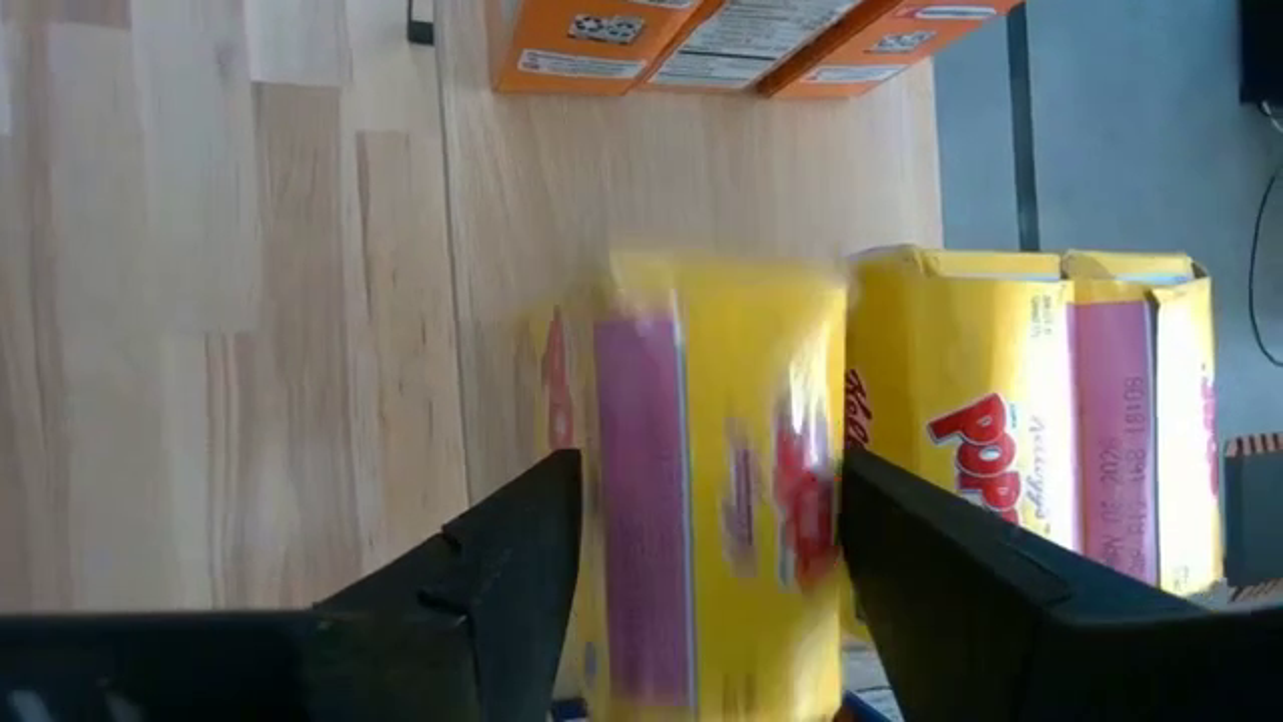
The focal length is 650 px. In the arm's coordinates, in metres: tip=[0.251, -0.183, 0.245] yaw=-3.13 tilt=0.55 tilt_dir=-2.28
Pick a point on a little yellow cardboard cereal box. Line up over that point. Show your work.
Little yellow cardboard cereal box: pixel (712, 482)
Spot straight below the gripper: (717, 472)
Offset right in the picture: about -0.008 m
Offset up in the picture: about 0.000 m
Picture right, in the arm's axes = (cos(yaw), sin(yaw)) = (cos(-3.13), sin(-3.13)) = (-1.000, -0.012)
Picture up, in the arm's axes = (-sin(yaw), cos(yaw)) = (0.012, -1.000)
Move = offset right * picture right + offset up * picture up = -0.008 * (-1.000, -0.012) + 0.000 * (0.012, -1.000) = (0.008, 0.000) m
New position = tip + move = (0.251, -0.183) + (0.008, 0.000) = (0.259, -0.183) m
Distance to move = sqrt(0.008^2 + 0.000^2) = 0.008 m
Lined up before the move (within 0.02 m)? 0.008 < 0.02, so yes
